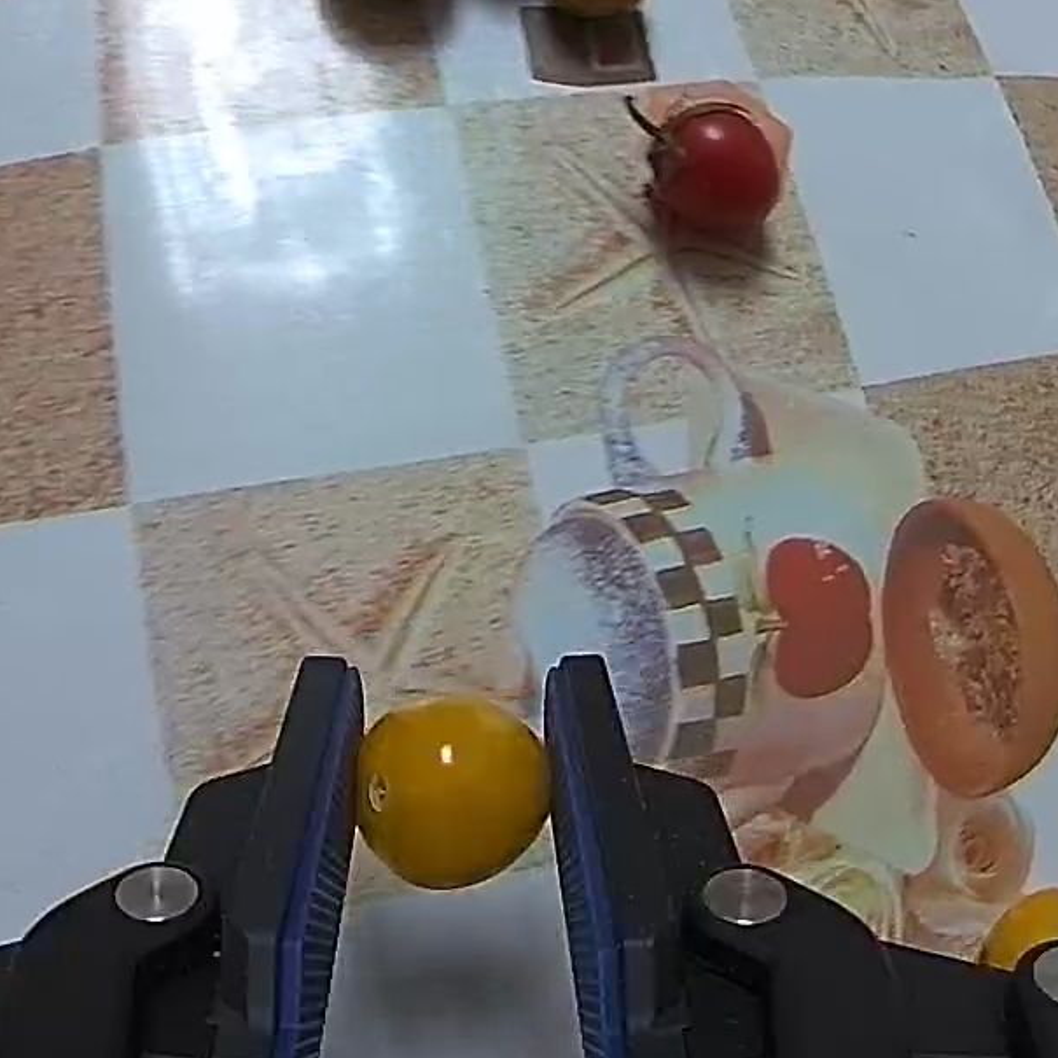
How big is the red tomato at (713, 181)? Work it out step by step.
Actual size ≈ 2.6 cm
Endpoints: (701, 96), (722, 245)
Size in the image = √((722 - 701)² + (245 - 96)²) = 150 px
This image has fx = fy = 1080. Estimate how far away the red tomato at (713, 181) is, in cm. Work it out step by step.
Distance = focal length × actual size / size in the image = 1080 × 2.6 / 150 = 18.7 cm
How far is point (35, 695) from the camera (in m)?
0.154
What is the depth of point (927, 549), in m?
0.178
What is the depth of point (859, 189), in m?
0.200
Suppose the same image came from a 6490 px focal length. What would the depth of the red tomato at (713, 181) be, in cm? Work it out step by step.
Distance = focal length × actual size / size in the image = 6490 × 2.6 / 150 = 112.5 cm
